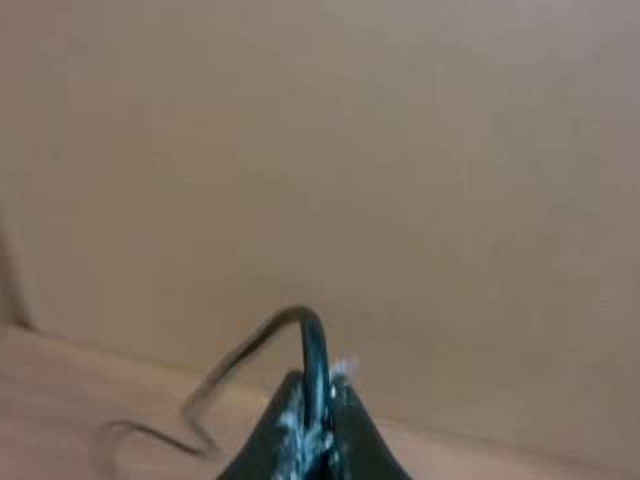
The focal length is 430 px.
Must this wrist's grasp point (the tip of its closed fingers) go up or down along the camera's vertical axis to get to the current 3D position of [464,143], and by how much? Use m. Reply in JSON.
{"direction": "up", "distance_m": 0.139}

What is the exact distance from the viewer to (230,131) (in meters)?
0.51

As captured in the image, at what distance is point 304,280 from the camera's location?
0.61 m

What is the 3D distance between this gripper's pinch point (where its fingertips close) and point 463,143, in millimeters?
428

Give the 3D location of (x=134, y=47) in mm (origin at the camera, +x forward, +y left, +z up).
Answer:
(480, 207, 214)

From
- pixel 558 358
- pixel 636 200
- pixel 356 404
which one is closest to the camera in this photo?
pixel 356 404

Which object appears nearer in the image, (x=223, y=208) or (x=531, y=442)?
(x=223, y=208)

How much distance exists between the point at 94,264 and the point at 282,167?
355 mm

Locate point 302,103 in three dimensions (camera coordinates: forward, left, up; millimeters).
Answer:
(478, 20, 151)

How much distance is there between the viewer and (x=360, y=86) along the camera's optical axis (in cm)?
45.8

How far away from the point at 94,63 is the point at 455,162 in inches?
16.82

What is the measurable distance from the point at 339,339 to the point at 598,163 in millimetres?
406

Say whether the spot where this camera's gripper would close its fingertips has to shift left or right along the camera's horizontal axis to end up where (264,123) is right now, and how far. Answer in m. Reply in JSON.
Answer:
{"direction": "left", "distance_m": 0.063}

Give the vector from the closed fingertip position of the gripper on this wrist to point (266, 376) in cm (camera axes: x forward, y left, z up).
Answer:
(63.3, 9.1, -19.6)

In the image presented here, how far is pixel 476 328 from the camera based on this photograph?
60.0cm

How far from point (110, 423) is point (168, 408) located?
85 mm

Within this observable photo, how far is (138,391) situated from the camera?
70.0 cm

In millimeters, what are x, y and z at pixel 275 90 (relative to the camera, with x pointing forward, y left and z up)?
(476, 49, 165)

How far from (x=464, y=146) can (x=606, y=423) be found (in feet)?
1.69

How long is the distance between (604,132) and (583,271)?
175mm

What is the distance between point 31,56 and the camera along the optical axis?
507 mm

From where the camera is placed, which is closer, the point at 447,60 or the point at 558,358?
the point at 447,60

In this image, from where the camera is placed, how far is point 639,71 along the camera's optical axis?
1.327ft

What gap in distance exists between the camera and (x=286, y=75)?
1.529 ft

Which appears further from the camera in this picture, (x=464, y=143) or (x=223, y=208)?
(x=223, y=208)

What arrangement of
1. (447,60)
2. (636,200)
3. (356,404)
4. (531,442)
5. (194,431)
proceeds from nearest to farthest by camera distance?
(356,404)
(447,60)
(636,200)
(194,431)
(531,442)

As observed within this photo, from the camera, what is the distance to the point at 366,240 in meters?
0.55
